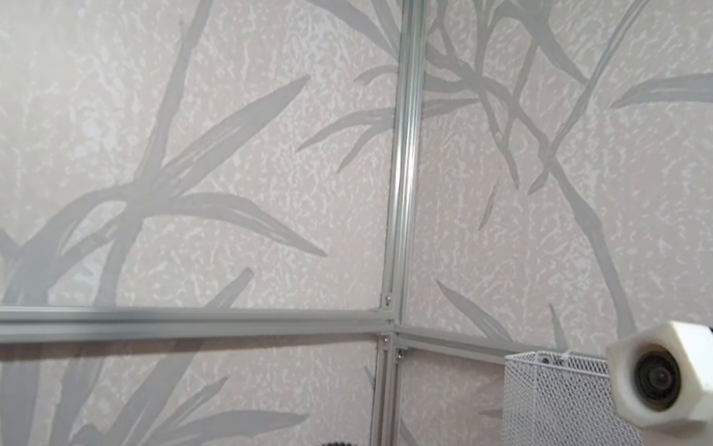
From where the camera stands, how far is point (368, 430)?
0.815 meters

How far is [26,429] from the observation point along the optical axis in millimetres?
479

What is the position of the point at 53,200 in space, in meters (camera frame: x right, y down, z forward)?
(-0.302, -0.019, 0.503)

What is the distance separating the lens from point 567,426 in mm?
616

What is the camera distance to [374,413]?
2.695 ft

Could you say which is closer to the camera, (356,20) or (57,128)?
(57,128)

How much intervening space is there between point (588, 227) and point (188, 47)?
54.5 cm

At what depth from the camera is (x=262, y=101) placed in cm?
68.0

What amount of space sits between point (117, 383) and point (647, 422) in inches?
20.84

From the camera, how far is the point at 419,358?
80.1 centimetres

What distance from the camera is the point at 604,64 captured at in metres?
0.662

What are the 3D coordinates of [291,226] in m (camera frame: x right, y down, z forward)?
(-0.092, 0.007, 0.713)

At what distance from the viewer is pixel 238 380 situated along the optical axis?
2.116ft

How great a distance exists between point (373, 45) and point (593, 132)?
1.209 ft

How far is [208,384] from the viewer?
2.019 ft

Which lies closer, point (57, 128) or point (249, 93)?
point (57, 128)

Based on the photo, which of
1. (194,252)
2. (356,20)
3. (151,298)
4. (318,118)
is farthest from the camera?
(356,20)

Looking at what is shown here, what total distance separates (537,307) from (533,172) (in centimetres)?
18.0

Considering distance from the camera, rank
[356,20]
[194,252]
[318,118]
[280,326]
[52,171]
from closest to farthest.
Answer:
[52,171], [194,252], [280,326], [318,118], [356,20]

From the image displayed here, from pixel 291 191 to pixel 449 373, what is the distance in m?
0.357

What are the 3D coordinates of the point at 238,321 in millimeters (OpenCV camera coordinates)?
(-145, 115, 605)

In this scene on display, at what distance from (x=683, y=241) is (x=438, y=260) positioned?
0.344 metres

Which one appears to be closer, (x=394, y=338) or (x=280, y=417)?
(x=280, y=417)
